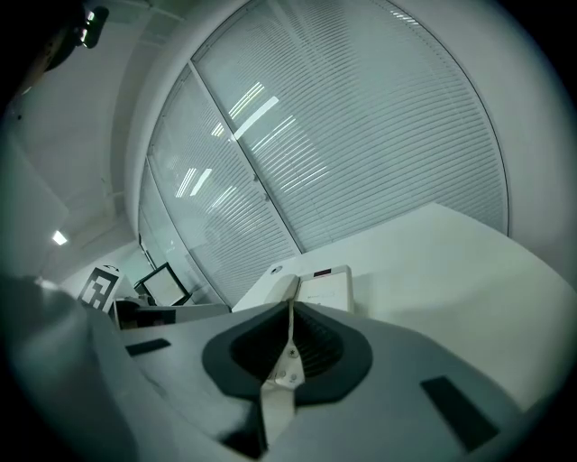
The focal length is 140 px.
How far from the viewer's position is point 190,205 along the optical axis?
90.7 centimetres

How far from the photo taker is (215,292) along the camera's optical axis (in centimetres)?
123.6

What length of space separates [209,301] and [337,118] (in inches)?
81.50

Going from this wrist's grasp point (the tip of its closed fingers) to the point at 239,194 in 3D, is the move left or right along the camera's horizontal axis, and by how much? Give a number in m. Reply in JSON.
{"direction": "left", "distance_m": 0.263}

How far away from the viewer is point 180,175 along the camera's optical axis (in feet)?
2.783

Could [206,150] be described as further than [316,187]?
Yes

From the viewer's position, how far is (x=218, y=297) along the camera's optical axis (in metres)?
1.250

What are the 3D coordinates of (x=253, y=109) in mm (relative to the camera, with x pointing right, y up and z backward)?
(-169, 573, -507)

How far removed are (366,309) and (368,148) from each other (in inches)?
20.29

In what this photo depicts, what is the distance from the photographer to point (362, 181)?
1.534 feet

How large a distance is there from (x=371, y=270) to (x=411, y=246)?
0.121m

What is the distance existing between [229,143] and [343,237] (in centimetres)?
73.8

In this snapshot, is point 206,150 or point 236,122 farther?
point 206,150

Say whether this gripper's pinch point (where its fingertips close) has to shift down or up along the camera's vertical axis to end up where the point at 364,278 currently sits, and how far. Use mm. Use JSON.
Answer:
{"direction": "down", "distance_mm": 57}

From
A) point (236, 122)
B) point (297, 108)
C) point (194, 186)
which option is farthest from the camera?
point (194, 186)

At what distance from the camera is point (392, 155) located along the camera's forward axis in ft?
1.280

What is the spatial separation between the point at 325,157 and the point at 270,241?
0.485 metres

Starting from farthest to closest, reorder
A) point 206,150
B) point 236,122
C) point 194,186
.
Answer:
point 194,186 → point 206,150 → point 236,122

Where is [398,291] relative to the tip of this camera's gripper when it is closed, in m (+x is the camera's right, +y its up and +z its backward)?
(0.207, -0.057, -0.091)

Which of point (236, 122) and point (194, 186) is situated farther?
point (194, 186)

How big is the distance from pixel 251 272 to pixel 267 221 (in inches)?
16.15

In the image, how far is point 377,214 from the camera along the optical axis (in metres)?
0.486

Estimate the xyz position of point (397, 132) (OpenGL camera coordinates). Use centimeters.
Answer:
(39.0, 35.8, -35.1)

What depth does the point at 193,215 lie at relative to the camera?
93.5 cm

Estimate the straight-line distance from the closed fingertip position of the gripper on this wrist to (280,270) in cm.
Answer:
50.9

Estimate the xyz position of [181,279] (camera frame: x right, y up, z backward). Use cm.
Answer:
(-155.8, -69.9, -160.7)

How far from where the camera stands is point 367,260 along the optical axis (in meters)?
0.339
